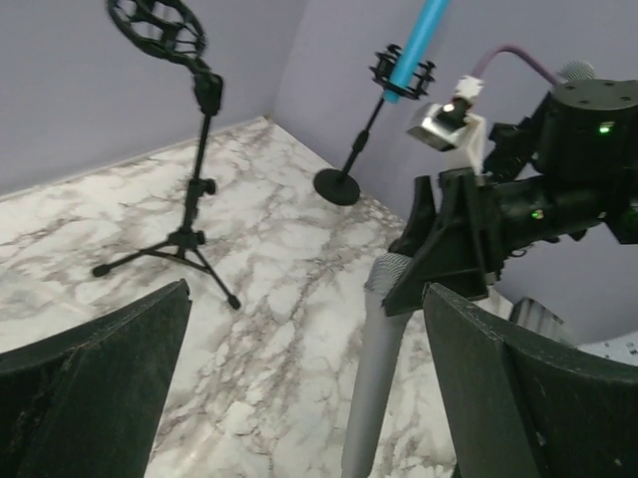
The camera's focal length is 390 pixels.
the on-screen vertical direction for getting the round-based stand at (340, 189) to the microphone at (384, 331) is down
the microphone at (384, 331) is the destination; in depth from the camera, the round-based stand at (340, 189) goes closer
